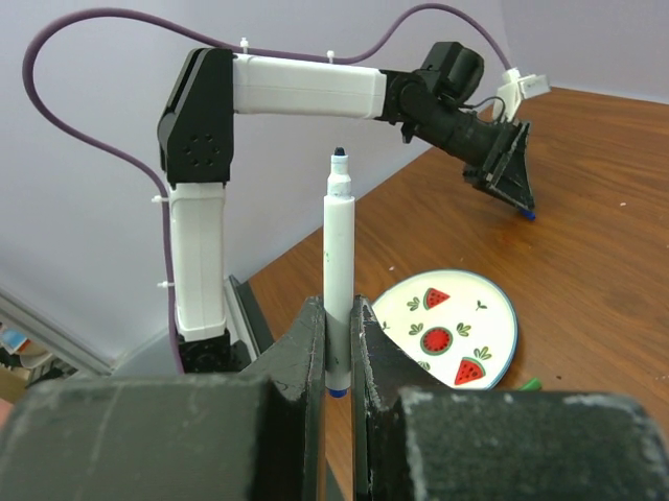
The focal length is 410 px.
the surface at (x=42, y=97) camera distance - 571 mm
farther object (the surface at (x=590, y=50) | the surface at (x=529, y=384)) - the surface at (x=590, y=50)
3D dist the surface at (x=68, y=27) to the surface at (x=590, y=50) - 802 mm
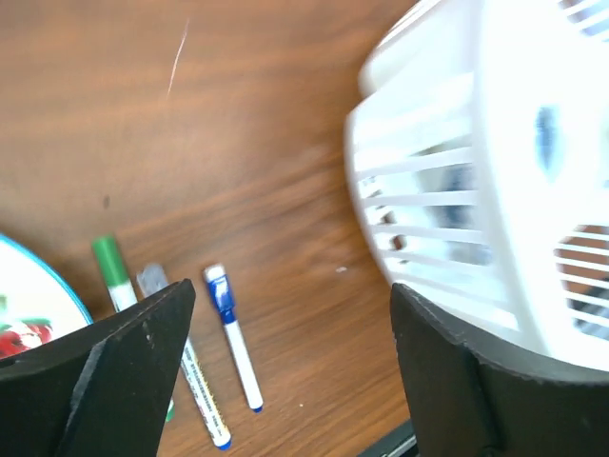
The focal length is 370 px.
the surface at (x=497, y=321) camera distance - 217 mm
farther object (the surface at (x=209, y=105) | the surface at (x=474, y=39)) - the surface at (x=209, y=105)
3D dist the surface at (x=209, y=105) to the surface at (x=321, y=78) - 95 mm
